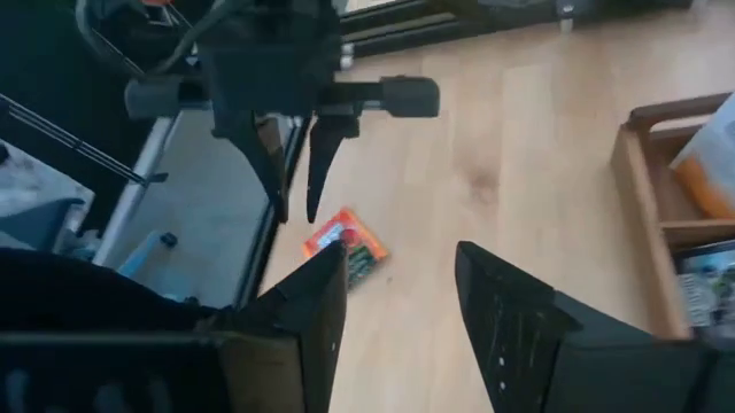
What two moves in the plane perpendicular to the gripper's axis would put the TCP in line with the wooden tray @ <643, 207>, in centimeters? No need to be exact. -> The gripper should go 17 cm right and 3 cm down.
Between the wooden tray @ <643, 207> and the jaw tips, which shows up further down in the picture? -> In the picture, the jaw tips appear further down.
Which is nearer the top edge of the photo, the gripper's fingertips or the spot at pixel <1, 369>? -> The gripper's fingertips are nearer the top of the photo than the spot at pixel <1, 369>.
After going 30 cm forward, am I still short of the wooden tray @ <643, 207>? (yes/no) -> No
